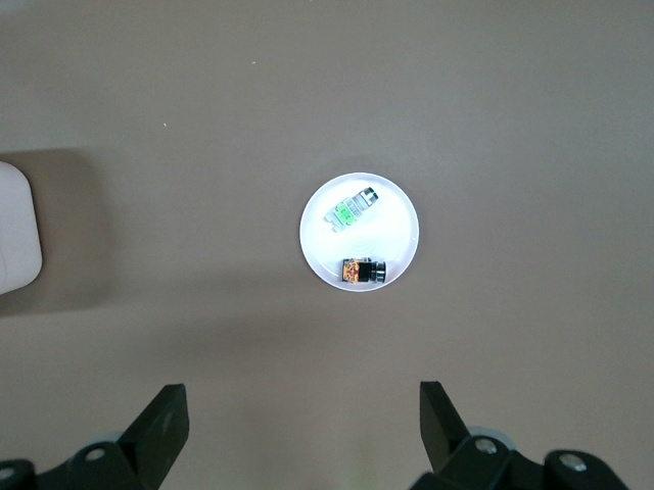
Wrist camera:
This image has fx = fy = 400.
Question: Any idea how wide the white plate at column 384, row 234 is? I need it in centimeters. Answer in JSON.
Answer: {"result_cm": 18.5}

